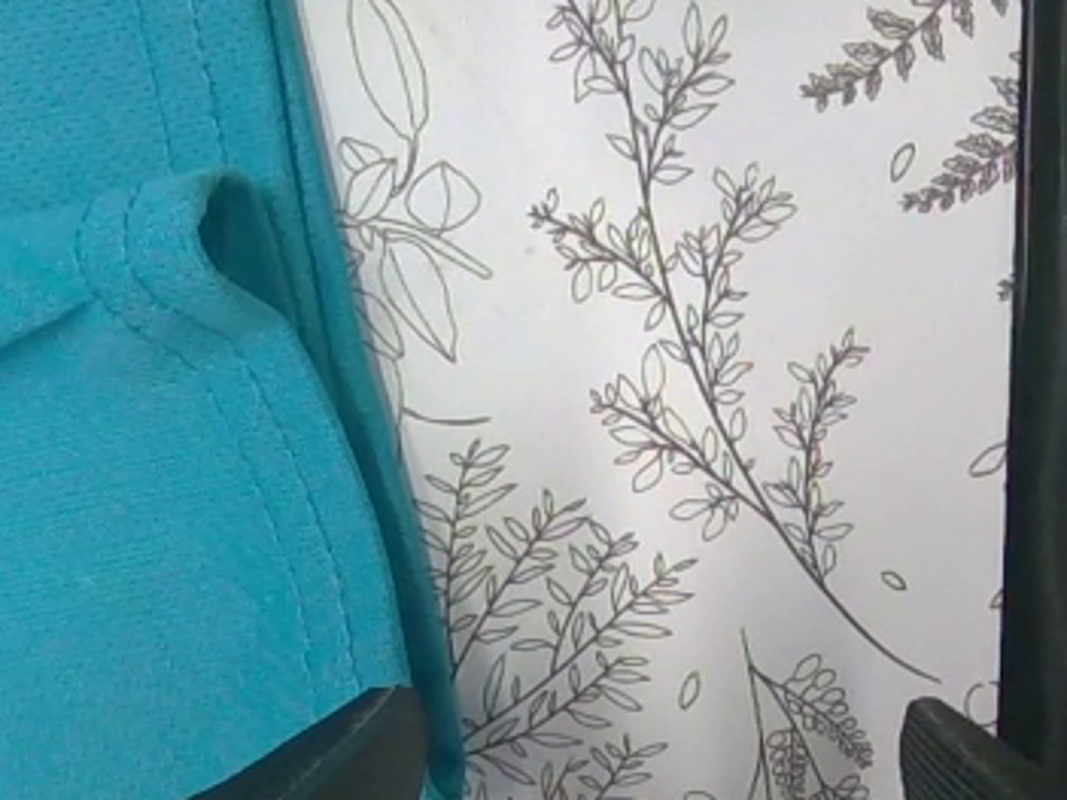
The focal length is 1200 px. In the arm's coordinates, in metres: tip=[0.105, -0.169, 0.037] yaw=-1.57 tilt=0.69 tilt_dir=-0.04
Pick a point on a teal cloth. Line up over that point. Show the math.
Teal cloth: pixel (68, 536)
Going straight down, the gripper lands at: (648, 666)
Gap right in the picture ~ -0.081 m
Gap up in the picture ~ 0.019 m
Picture right, in the arm's axes = (cos(yaw), sin(yaw)) = (cos(-1.57), sin(-1.57)) = (0.001, -1.000)
Picture up, in the arm's axes = (-sin(yaw), cos(yaw)) = (1.000, 0.001)
Move = gap right * picture right + gap up * picture up = -0.081 * (0.001, -1.000) + 0.019 * (1.000, 0.001) = (0.019, 0.081) m
Goal = tip + move = (0.105, -0.169) + (0.019, 0.081) = (0.124, -0.088) m
Length of the move = sqrt(0.019**2 + 0.081**2) = 0.083 m
Lined up already (within 0.02 m)? 0.083 >= 0.02, so no
